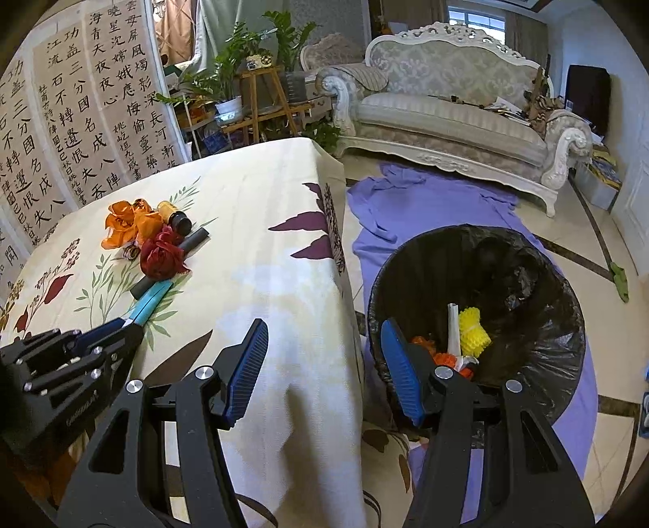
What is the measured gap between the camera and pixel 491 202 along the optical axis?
3.974 feet

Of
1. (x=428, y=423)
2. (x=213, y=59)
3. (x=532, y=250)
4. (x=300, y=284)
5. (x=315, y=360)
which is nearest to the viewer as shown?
(x=428, y=423)

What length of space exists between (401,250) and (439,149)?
54.82 inches

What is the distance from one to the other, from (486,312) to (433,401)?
13.25 inches

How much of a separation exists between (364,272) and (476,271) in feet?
2.222

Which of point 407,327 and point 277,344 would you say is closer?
point 277,344

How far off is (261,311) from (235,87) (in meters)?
1.489

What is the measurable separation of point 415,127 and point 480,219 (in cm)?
66.6

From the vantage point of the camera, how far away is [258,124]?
123.7 centimetres

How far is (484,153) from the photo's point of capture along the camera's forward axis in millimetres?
1172

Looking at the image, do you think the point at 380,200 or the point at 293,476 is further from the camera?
the point at 380,200

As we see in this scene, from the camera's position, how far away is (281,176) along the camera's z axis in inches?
11.33

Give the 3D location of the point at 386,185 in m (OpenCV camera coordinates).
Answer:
(0.356, -0.449, 1.393)

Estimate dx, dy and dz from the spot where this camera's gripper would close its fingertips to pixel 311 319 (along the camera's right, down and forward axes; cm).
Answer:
(-1.0, -0.2, 2.1)

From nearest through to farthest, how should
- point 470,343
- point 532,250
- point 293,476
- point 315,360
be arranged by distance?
point 293,476 < point 315,360 < point 532,250 < point 470,343

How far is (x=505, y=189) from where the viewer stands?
1288 millimetres

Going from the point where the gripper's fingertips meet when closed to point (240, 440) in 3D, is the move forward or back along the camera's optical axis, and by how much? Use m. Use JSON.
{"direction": "back", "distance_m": 0.028}

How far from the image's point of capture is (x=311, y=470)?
90mm

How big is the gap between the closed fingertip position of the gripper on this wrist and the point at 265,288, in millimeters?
63

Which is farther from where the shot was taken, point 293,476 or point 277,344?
point 277,344

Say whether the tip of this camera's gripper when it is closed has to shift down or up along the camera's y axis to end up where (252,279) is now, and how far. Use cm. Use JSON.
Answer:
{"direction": "up", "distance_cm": 2.4}

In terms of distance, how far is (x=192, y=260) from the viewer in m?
0.202

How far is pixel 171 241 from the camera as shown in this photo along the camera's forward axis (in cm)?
20.3

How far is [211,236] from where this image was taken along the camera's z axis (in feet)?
0.731

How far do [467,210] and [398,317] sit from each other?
116.9cm

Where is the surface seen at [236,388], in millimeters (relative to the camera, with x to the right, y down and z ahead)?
(-28, 40, 69)

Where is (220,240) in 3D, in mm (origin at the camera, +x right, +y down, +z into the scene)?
(-97, -20, 217)
